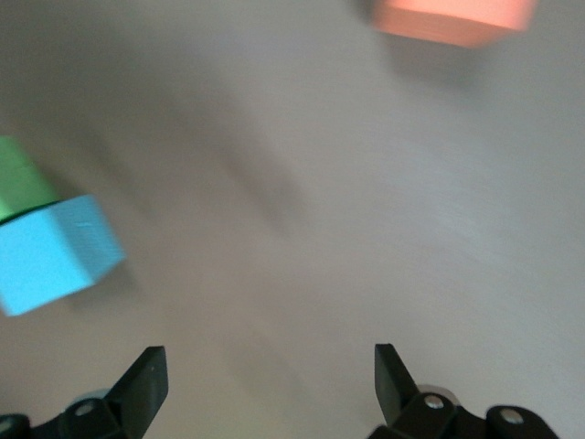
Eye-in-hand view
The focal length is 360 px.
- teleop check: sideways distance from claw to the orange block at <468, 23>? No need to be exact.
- Should be 11 centimeters to the right.
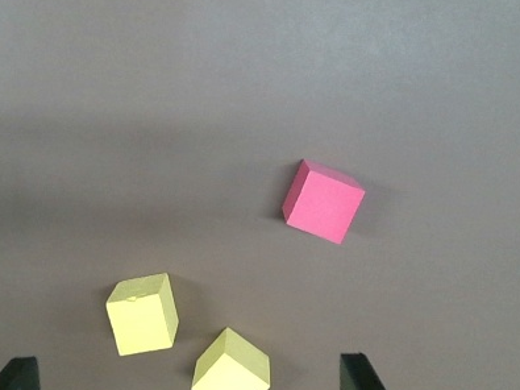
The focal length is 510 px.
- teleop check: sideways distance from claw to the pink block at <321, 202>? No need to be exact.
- Should be 11 centimeters to the right.
